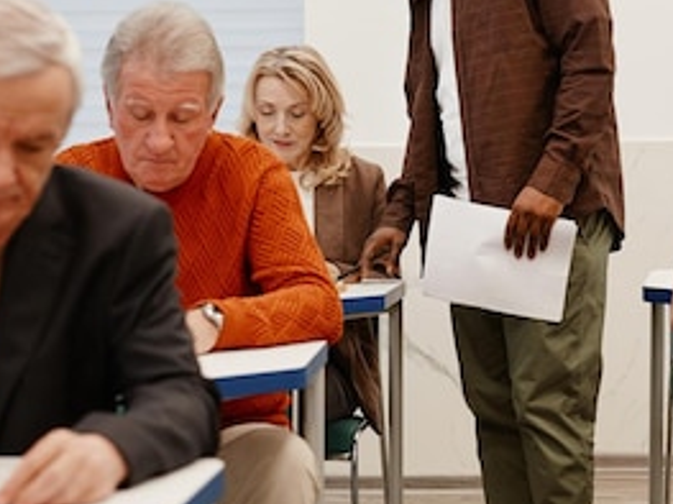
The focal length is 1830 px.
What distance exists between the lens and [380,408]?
414 cm

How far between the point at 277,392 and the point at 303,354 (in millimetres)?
83

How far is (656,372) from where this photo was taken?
15.1 feet

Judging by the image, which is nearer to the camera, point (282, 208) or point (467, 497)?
point (282, 208)

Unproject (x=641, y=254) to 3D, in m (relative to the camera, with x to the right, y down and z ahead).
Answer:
(1.02, 0.01, 6.06)

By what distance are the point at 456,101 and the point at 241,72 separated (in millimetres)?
2738

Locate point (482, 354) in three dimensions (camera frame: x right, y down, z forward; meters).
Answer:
(0.34, 0.24, 4.19)

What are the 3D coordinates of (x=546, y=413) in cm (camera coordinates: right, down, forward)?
(47, 36, 404)

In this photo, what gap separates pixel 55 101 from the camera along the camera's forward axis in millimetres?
2080

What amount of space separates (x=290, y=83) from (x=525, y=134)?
0.70m

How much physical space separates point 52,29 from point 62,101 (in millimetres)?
81

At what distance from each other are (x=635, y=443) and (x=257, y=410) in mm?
3220

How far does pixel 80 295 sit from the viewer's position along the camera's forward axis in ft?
7.13

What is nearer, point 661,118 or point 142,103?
point 142,103

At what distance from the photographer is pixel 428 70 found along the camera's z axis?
14.0ft

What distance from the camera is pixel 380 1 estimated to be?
5.90 m

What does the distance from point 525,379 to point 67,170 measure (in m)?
1.97

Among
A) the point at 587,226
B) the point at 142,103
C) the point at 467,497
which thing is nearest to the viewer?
the point at 142,103

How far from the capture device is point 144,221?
223cm

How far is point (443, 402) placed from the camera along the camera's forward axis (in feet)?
20.0

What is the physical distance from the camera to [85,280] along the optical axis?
2.18 metres

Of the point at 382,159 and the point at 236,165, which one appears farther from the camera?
the point at 382,159

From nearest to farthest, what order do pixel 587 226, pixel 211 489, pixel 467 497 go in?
pixel 211 489
pixel 587 226
pixel 467 497
